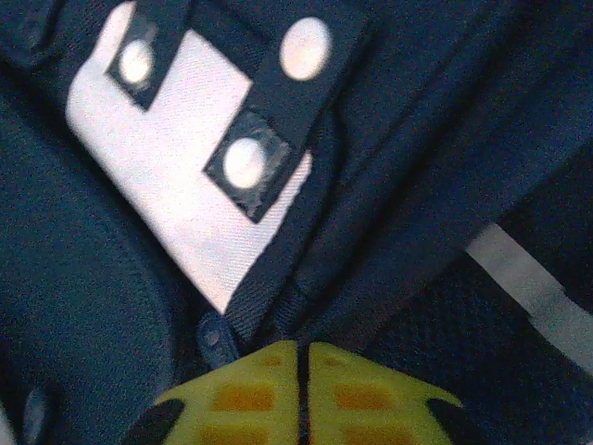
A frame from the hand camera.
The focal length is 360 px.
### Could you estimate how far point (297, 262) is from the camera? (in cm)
9.8

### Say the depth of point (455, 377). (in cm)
9.5

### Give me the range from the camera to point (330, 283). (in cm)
9.7

